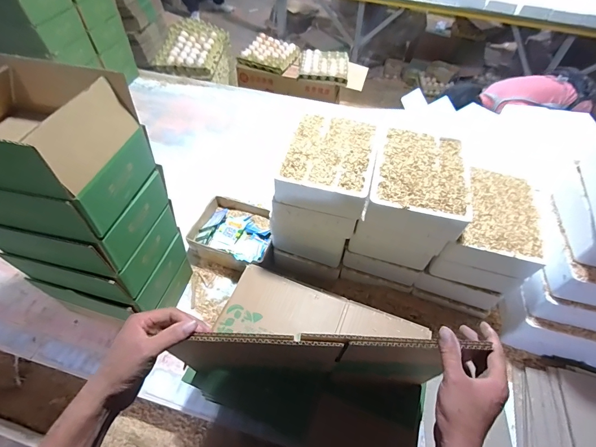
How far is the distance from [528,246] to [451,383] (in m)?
0.410

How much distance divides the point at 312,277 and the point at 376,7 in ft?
7.625

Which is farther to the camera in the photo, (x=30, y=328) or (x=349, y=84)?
(x=349, y=84)

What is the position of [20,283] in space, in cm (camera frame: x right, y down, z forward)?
(-70.6, 15.1, 82.8)

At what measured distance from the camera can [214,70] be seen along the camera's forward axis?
5.146 feet

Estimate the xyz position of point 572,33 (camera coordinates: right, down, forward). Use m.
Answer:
(1.712, -1.188, 2.031)

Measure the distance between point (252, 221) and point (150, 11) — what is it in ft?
4.383

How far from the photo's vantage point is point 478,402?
35.7 cm

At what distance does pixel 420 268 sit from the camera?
0.749 m

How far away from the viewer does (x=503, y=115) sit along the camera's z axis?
1.091 metres

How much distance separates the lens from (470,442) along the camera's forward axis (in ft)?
1.122

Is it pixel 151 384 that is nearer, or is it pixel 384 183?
pixel 384 183

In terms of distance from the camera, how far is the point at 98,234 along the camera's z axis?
0.501m

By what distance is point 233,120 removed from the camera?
1326 mm

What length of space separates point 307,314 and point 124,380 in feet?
1.344

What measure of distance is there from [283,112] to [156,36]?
0.856 metres

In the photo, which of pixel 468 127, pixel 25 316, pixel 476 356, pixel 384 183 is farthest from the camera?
pixel 468 127

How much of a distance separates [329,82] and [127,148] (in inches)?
57.11

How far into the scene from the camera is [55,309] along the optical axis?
0.796 m

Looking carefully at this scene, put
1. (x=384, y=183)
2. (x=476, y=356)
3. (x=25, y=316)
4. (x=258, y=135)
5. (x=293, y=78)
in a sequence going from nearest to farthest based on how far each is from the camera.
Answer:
(x=476, y=356)
(x=384, y=183)
(x=25, y=316)
(x=258, y=135)
(x=293, y=78)

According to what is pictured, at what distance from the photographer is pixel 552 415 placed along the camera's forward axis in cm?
68.8

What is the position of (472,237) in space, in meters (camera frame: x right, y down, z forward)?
(0.341, 0.027, 0.638)

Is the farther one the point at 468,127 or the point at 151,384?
the point at 468,127
